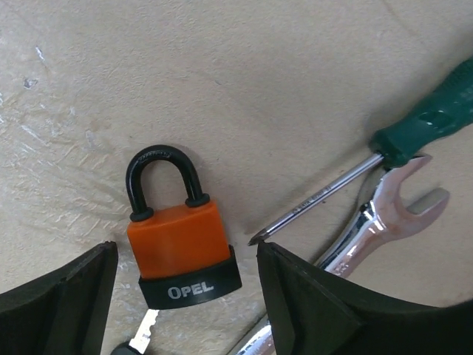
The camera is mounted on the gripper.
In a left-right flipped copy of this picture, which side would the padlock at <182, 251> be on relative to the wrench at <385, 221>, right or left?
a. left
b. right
b.
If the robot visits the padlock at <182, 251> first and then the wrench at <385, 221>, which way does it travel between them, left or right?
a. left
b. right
b.
